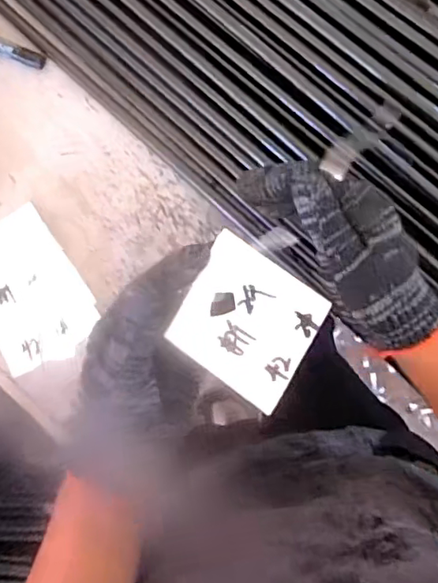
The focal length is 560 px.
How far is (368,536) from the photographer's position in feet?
1.05

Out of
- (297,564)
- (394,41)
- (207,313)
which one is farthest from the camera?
(394,41)

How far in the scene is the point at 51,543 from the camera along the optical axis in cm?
35.6

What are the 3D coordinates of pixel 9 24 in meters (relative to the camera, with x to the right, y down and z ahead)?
(-0.196, -0.252, 0.489)

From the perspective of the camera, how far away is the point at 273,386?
0.36m

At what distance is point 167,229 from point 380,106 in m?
0.21

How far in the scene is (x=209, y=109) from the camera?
49.3cm

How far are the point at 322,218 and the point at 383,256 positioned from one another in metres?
0.04

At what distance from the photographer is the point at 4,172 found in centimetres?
49.4

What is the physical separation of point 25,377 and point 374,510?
29.7 centimetres

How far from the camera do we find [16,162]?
1.629 ft

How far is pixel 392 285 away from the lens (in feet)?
1.13

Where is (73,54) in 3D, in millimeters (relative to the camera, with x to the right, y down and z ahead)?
(-136, -223, 494)

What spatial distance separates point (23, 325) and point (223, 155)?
0.23m

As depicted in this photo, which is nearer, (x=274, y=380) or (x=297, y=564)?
(x=297, y=564)

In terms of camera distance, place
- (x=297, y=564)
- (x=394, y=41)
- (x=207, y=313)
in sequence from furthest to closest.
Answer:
(x=394, y=41), (x=207, y=313), (x=297, y=564)

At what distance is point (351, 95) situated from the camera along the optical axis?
477mm

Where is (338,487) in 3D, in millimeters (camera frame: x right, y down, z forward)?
(76, 123, 391)

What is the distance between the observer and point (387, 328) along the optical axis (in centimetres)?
35.1

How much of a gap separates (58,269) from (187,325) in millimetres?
199

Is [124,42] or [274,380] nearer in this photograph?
[274,380]

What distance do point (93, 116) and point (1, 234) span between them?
5.36 inches

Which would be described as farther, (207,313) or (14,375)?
(14,375)
